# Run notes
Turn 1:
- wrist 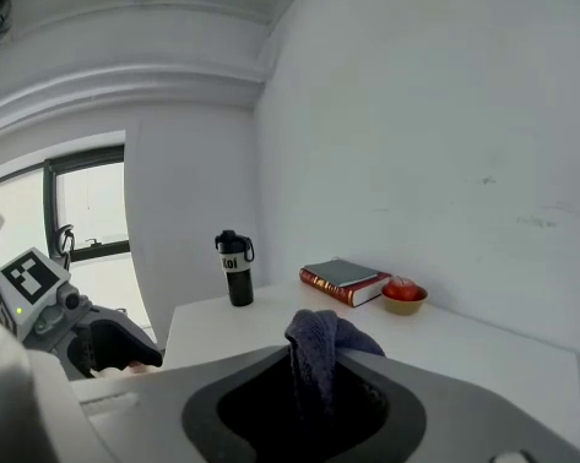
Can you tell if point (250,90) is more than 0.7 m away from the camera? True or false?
True.

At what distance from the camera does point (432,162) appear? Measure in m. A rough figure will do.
0.4 m.

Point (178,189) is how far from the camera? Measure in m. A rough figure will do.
1.4 m.

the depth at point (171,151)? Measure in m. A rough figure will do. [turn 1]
1.4 m.

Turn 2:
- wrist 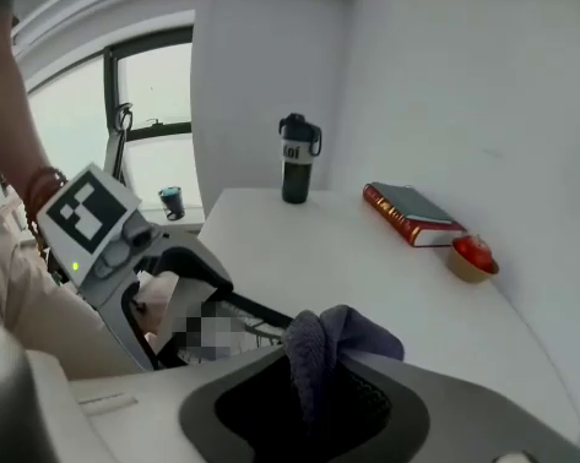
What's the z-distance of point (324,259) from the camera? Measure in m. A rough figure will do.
0.3 m.

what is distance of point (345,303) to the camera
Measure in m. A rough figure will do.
0.2 m.

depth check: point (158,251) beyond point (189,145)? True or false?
False.

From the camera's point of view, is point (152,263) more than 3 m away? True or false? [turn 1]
False.

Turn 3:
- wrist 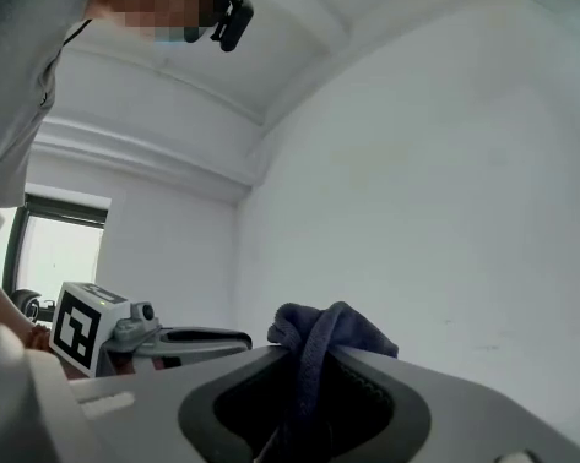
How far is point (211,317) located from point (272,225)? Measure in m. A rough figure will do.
1.0 m.

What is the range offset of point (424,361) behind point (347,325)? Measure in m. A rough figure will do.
0.3 m.

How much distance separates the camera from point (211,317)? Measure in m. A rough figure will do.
1.4 m.

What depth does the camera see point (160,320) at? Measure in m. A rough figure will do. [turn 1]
1.3 m.

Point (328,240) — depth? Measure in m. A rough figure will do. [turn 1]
0.8 m.

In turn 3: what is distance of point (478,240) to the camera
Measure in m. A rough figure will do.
0.4 m.

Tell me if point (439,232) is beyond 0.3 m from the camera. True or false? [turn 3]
True.

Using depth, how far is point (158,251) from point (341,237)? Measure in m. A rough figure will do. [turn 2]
0.3 m.

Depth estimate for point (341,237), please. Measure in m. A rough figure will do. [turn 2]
0.4 m.

